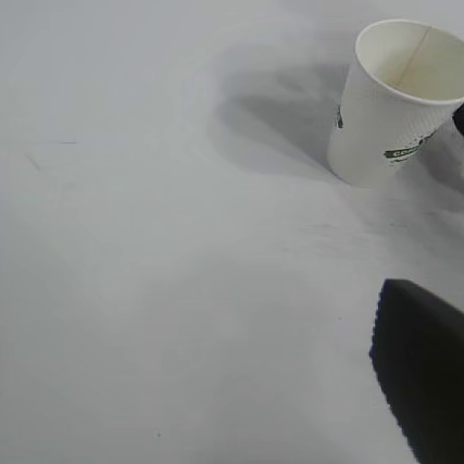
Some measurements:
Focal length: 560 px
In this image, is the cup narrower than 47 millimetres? No
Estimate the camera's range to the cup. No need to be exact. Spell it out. Four hundred fifty-one millimetres
